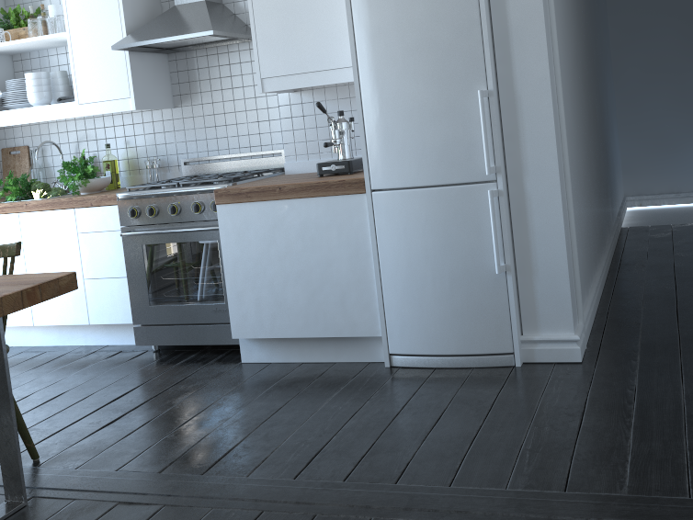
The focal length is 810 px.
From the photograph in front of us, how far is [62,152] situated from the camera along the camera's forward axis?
518cm

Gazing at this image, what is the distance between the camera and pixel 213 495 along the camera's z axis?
2.69 m

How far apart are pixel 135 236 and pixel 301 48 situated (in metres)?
1.35

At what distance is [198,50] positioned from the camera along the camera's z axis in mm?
4773

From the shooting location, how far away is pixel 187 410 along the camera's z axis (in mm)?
3553

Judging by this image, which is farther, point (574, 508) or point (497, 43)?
point (497, 43)

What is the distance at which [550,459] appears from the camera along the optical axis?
103 inches

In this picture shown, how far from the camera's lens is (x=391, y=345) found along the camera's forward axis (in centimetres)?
376

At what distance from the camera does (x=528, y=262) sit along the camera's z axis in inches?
138

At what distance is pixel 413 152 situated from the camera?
3.51 m

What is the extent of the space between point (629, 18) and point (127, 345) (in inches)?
220

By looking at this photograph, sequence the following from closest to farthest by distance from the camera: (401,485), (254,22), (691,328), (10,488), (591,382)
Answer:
(401,485), (10,488), (591,382), (691,328), (254,22)

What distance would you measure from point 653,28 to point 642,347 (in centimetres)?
494

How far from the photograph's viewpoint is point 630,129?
25.3 ft

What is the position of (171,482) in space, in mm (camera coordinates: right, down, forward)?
(-577, 732, 2830)

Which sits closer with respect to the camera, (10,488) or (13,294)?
(13,294)

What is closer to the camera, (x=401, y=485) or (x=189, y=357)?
(x=401, y=485)

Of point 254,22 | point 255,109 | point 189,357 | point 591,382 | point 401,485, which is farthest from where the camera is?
point 255,109

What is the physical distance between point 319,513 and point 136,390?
66.7 inches

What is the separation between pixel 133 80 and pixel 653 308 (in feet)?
10.1

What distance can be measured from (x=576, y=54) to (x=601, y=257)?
1.31 meters

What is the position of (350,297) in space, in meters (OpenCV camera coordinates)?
(0.02, 0.17, 3.79)

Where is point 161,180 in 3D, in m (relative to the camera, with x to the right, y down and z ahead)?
(-1.12, -0.49, 4.95)
